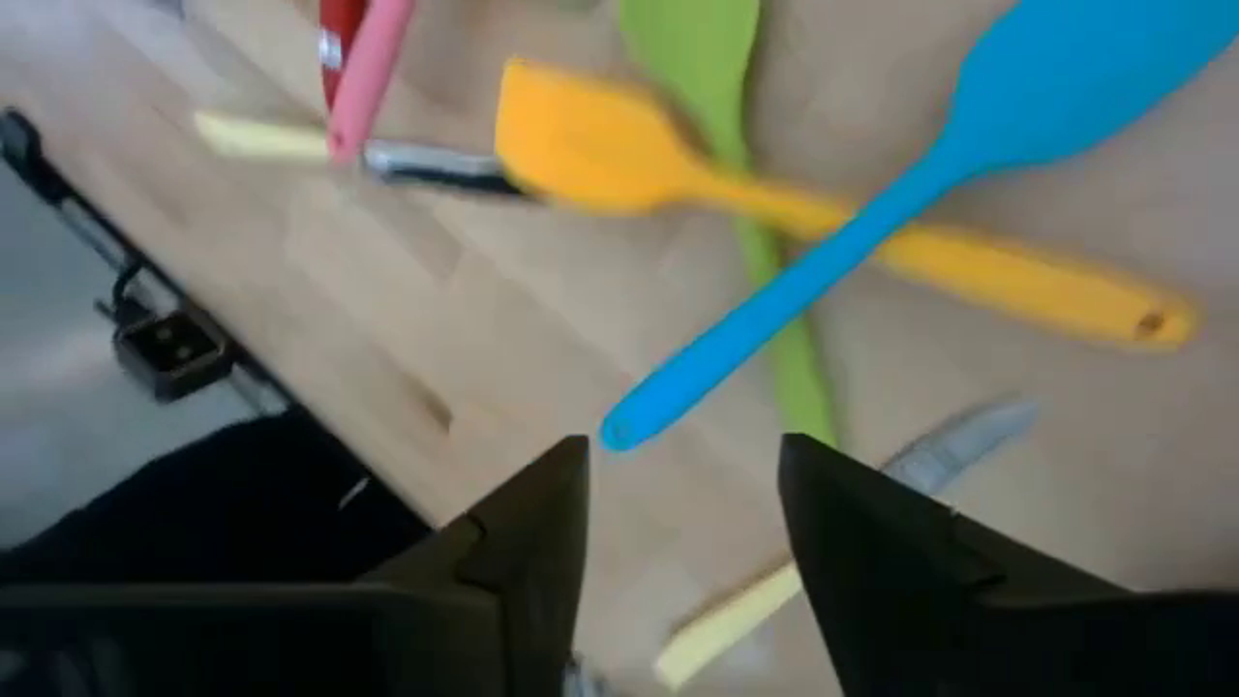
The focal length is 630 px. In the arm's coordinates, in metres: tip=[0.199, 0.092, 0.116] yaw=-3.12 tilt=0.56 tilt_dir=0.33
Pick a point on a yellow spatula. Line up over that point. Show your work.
Yellow spatula: at (771, 202)
Going straight down, the gripper lands at: (818, 293)
Offset right in the image ≈ -0.024 m
Offset up in the image ≈ 0.016 m
Image right, in the arm's axes = (cos(yaw), sin(yaw)) = (cos(-3.12), sin(-3.12)) = (-1.000, -0.022)
Image up, in the arm's axes = (-sin(yaw), cos(yaw)) = (0.022, -1.000)
Move = offset right · image right + offset up · image up = -0.024 · (-1.000, -0.022) + 0.016 · (0.022, -1.000) = (0.024, -0.015) m
New position = tip + move = (0.199, 0.092) + (0.024, -0.015) = (0.223, 0.077) m
Distance to move = √(0.024² + (-0.015)²) = 0.028 m
Already lined up (within 0.02 m)? 0.028 ≥ 0.02, so no
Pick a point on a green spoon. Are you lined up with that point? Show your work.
Green spoon: at (746, 231)
Going straight down, the gripper lands at: (818, 293)
Offset right in the image ≈ -0.032 m
Offset up in the image ≈ 0.005 m
Image right, in the arm's axes = (cos(yaw), sin(yaw)) = (cos(-3.12), sin(-3.12)) = (-1.000, -0.022)
Image up, in the arm's axes = (-sin(yaw), cos(yaw)) = (0.022, -1.000)
Move = offset right · image right + offset up · image up = -0.032 · (-1.000, -0.022) + 0.005 · (0.022, -1.000) = (0.032, -0.004) m
New position = tip + move = (0.199, 0.092) + (0.032, -0.004) = (0.231, 0.088) m
Distance to move = √(0.032² + (-0.004)²) = 0.032 m
Lined up (within 0.02 m)? 0.032 ≥ 0.02, so no
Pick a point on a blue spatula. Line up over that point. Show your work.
Blue spatula: at (910, 194)
Going straight down, the gripper lands at: (818, 293)
Offset right in the image ≈ 0.016 m
Offset up in the image ≈ 0.025 m
Image right, in the arm's axes = (cos(yaw), sin(yaw)) = (cos(-3.12), sin(-3.12)) = (-1.000, -0.022)
Image up, in the arm's axes = (-sin(yaw), cos(yaw)) = (0.022, -1.000)
Move = offset right · image right + offset up · image up = 0.016 · (-1.000, -0.022) + 0.025 · (0.022, -1.000) = (-0.015, -0.025) m
New position = tip + move = (0.199, 0.092) + (-0.015, -0.025) = (0.184, 0.067) m
Distance to move = √((-0.015)² + (-0.025)²) = 0.029 m
Already lined up (within 0.02 m)? 0.029 ≥ 0.02, so no
